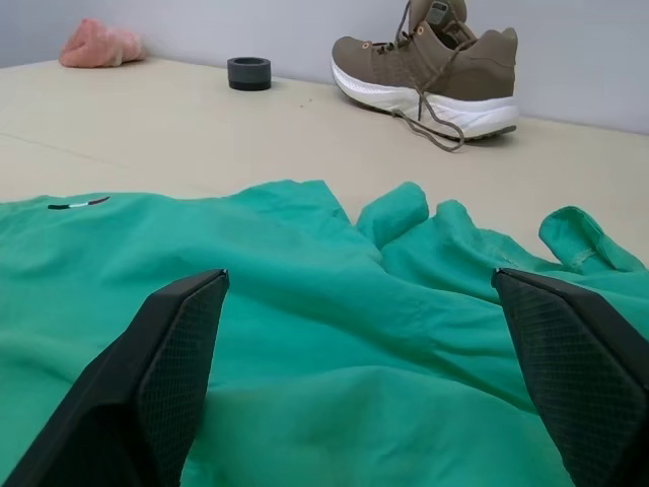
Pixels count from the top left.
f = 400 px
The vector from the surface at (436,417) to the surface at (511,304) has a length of four centimetres.
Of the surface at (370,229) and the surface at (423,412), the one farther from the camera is the surface at (370,229).
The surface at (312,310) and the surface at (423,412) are eight centimetres apart.
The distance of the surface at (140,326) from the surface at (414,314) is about twelve centimetres.
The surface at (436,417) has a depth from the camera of eleven centimetres.
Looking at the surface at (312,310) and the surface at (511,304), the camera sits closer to the surface at (511,304).
